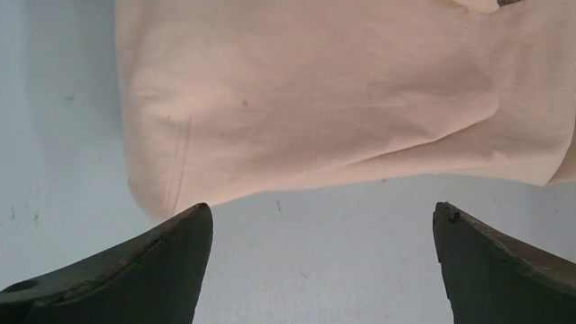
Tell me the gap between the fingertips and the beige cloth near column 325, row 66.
I estimate 173 mm.
